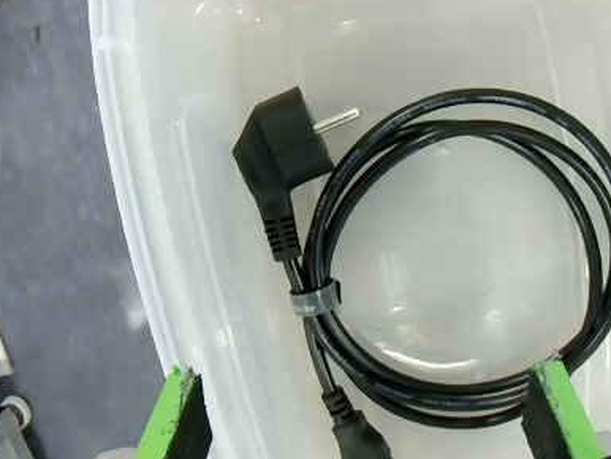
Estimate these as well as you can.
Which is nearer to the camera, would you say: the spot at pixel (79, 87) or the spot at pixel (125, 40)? the spot at pixel (125, 40)
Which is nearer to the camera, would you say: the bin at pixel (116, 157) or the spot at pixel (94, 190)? the bin at pixel (116, 157)
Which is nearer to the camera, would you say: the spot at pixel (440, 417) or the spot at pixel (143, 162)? the spot at pixel (143, 162)
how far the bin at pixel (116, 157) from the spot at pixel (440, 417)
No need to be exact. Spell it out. nineteen centimetres
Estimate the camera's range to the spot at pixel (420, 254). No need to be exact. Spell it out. twenty-six centimetres
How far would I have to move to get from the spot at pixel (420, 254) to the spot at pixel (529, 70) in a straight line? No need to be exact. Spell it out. ten centimetres
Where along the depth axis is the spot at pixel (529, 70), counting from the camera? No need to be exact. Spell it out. twenty-four centimetres
